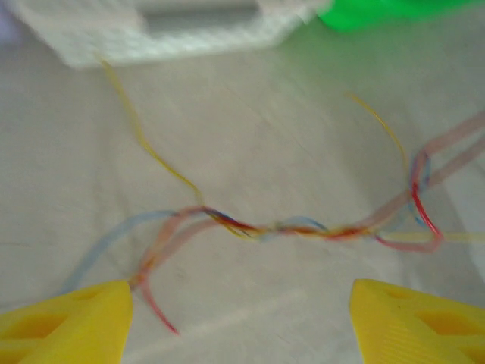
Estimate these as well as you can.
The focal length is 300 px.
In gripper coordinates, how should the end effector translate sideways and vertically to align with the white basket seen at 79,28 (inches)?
Left by 3.5 inches, up by 3.1 inches.
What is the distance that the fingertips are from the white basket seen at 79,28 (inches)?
Roughly 6.6 inches.
